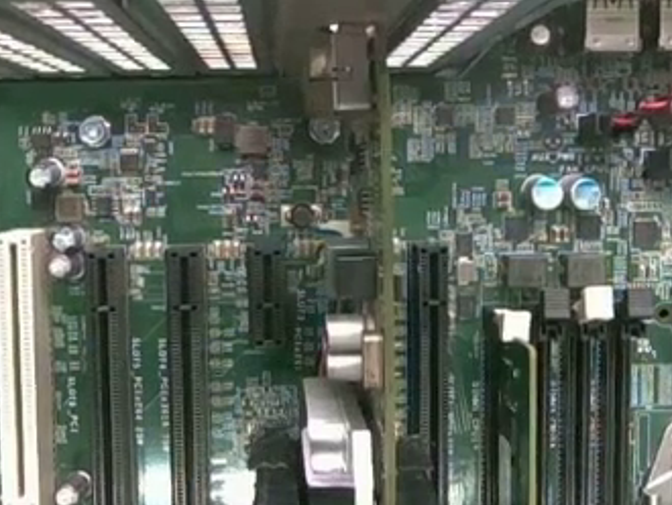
Length of the straight line joining the motherboard at pixel (155, 174) and the point at (644, 247)?
Answer:
Looks like 0.127 m.
Length of the straight line joining the point at (184, 345) and the point at (216, 76)?
Answer:
Looks like 0.069 m.
Length of the straight line joining the point at (115, 389) and the point at (605, 298)?
Answer:
Looks like 0.123 m.
Length of the straight line joining the point at (310, 149) and the point at (349, 131)?
Answer:
Looks like 0.011 m.
What is the depth value of the point at (349, 131)?
Answer:
I'd estimate 0.203 m.
The motherboard at pixel (155, 174) is how far from the camera?
Answer:
Estimated at 0.202 m.
Check whether the distance from the camera to the point at (115, 389) is below 0.4 m.
Answer:
Yes.
Distance of the point at (605, 298) from camera < 0.3 m?
Answer:
Yes.
